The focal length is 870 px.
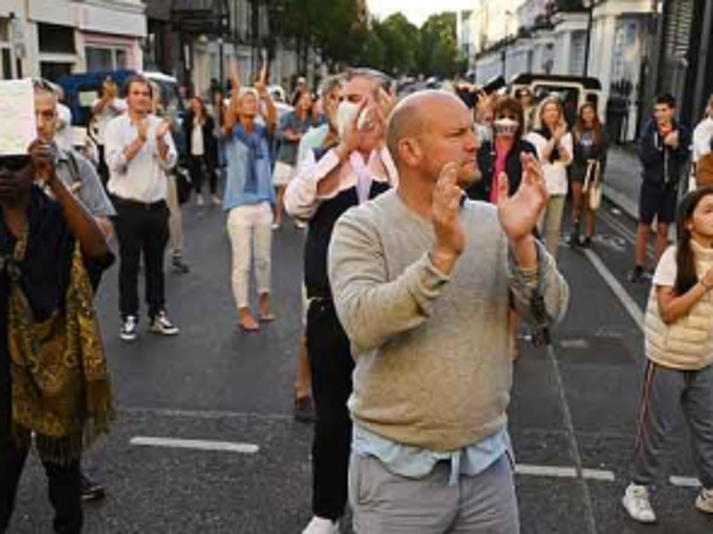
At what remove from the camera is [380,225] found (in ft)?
7.58

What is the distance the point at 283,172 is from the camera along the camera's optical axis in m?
9.58

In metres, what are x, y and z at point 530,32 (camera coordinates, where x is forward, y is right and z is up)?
(56.18, 11.08, 14.91)

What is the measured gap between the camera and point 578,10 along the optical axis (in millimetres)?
36304

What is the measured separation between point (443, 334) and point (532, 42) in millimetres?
57142

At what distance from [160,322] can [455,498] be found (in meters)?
5.21

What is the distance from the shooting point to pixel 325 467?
384 centimetres

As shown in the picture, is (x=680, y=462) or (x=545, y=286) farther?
(x=680, y=462)

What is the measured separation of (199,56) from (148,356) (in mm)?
32730

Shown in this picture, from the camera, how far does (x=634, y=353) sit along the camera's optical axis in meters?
6.84

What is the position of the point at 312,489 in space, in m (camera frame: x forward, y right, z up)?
(4.16, -0.21, -1.08)

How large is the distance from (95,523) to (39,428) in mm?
943

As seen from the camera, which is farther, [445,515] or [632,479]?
[632,479]

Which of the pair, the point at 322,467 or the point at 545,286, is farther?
the point at 322,467

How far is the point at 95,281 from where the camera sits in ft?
12.2

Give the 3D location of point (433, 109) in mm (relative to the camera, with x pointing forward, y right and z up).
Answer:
(2235, 197, 399)

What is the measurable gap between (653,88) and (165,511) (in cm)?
2480

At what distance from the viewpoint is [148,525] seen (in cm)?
398

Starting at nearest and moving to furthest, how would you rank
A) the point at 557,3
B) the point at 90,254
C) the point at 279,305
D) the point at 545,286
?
the point at 545,286 → the point at 90,254 → the point at 279,305 → the point at 557,3

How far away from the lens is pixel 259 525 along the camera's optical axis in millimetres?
4012

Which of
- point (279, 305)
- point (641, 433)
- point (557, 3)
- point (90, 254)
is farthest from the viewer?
point (557, 3)

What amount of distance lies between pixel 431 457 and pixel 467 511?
0.23 m

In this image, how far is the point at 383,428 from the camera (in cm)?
233
